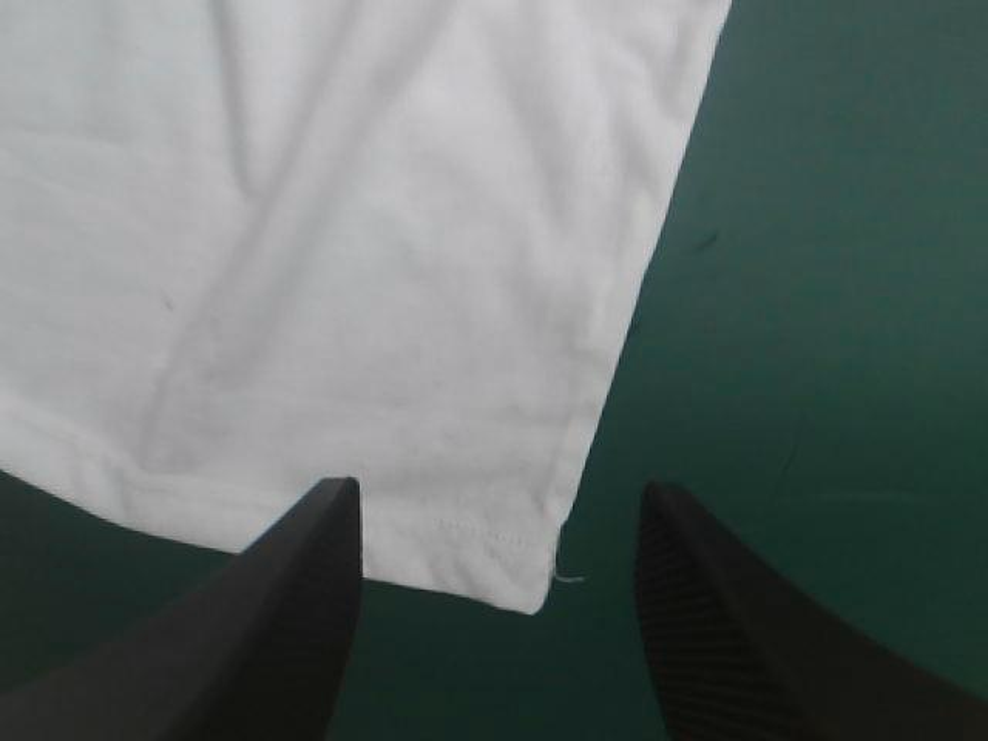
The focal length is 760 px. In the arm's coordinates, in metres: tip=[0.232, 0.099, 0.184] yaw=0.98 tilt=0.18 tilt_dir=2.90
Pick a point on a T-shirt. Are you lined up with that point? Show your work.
T-shirt: pixel (334, 238)
Going straight down, the gripper lands at: (518, 383)
Gap right in the picture ~ -0.053 m
Gap up in the picture ~ 0.041 m
Picture right, in the arm's axes = (cos(yaw), sin(yaw)) = (cos(0.98), sin(0.98)) = (0.557, 0.830)
Picture up, in the arm's axes = (-sin(yaw), cos(yaw)) = (-0.830, 0.557)
Move = gap right * picture right + gap up * picture up = -0.053 * (0.557, 0.830) + 0.041 * (-0.830, 0.557) = (-0.064, -0.021) m
Target = tip + move = (0.232, 0.099) + (-0.064, -0.021) = (0.168, 0.078) m
Length of the move = sqrt((-0.064)**2 + (-0.021)**2) = 0.067 m
Lined up (within 0.02 m)? 0.067 >= 0.02, so no
